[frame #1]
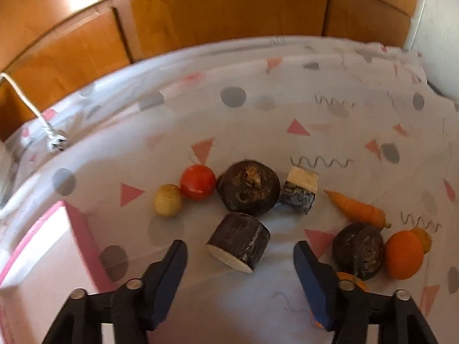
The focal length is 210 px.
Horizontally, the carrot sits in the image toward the right.
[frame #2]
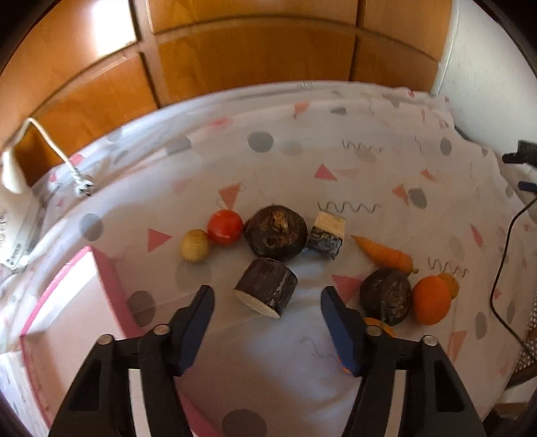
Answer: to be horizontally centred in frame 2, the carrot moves left.
